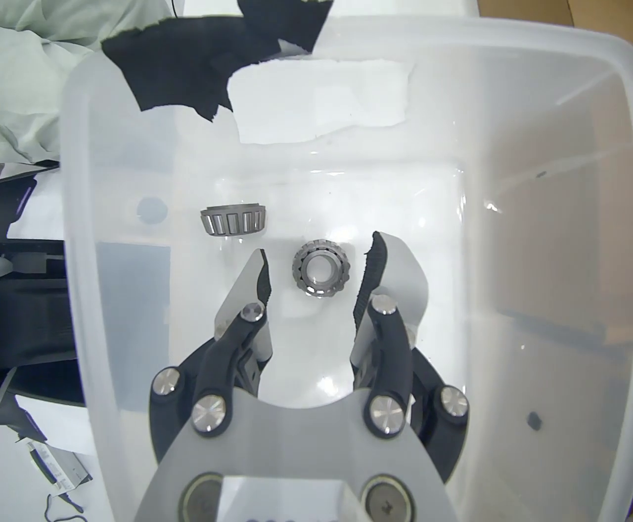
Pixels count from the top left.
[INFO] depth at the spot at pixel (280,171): 15.7 centimeters
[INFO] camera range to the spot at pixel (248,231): 13.3 centimeters
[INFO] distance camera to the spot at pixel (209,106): 8.6 centimeters
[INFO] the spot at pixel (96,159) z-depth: 7.4 centimeters
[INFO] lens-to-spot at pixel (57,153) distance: 36.4 centimeters
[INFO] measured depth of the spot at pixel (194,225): 16.1 centimeters
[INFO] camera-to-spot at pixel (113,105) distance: 7.6 centimeters
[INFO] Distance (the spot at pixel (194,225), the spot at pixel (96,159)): 8.9 centimeters
